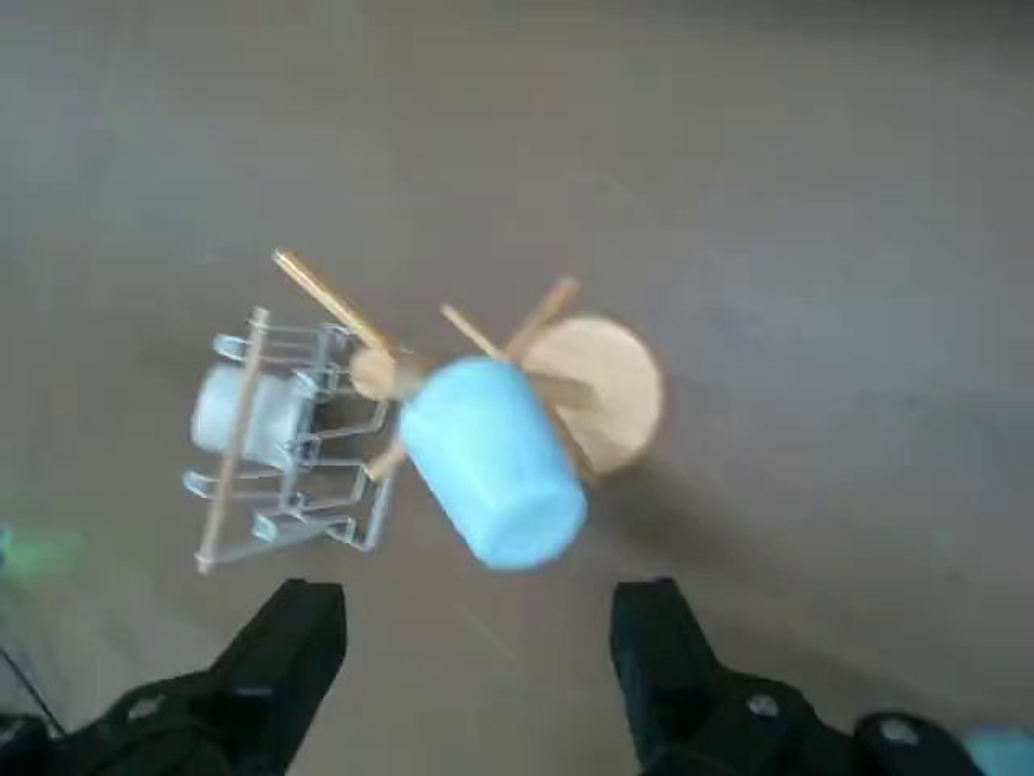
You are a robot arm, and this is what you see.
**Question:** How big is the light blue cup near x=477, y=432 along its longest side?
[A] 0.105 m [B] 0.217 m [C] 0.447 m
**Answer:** A

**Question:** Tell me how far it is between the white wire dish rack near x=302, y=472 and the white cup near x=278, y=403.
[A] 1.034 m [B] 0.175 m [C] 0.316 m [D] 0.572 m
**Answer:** B

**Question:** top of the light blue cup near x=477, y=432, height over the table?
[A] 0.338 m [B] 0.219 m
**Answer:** A

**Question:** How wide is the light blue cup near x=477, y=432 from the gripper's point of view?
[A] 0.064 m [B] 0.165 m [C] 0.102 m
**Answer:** A

